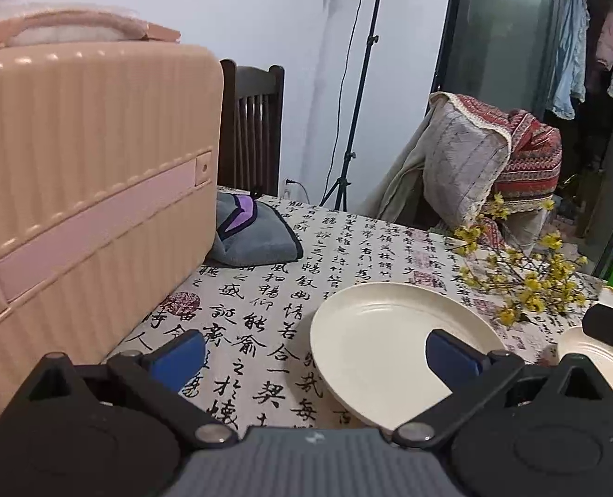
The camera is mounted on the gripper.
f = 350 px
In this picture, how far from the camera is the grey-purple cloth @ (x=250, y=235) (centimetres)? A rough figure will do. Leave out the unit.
44

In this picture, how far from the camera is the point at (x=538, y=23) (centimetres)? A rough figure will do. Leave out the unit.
136

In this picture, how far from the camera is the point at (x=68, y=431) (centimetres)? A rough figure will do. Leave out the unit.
5

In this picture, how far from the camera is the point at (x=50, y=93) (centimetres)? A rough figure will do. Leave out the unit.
13

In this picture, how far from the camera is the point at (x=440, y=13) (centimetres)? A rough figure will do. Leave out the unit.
140

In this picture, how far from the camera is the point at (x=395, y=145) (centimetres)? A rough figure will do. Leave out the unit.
173

